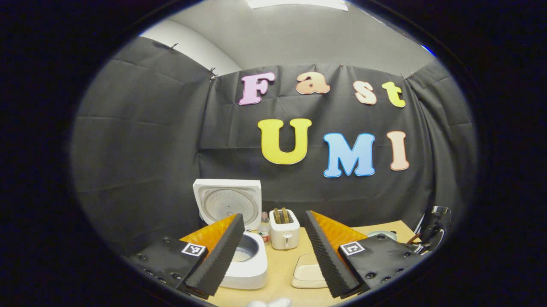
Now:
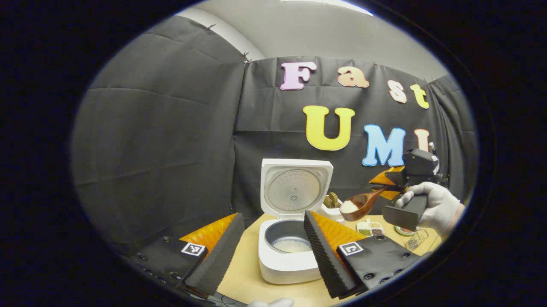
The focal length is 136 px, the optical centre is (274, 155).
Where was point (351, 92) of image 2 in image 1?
[310, 100]
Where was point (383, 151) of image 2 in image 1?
[348, 160]
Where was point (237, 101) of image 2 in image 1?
[201, 119]
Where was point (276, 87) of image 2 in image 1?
[235, 103]
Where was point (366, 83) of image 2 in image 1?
[326, 88]
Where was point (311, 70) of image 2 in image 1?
[269, 82]
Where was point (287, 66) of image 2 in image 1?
[247, 80]
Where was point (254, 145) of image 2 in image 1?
[216, 162]
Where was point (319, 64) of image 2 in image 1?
[279, 73]
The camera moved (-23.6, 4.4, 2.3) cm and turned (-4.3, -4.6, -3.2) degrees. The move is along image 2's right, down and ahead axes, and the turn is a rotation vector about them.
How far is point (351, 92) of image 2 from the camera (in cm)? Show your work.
In image 1: (310, 100)
Lens distortion: too large to triangulate
Depth by eye ≈ 82.4 cm
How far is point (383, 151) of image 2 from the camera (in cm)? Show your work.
In image 1: (348, 160)
Lens distortion: too large to triangulate
Depth by eye ≈ 76.7 cm
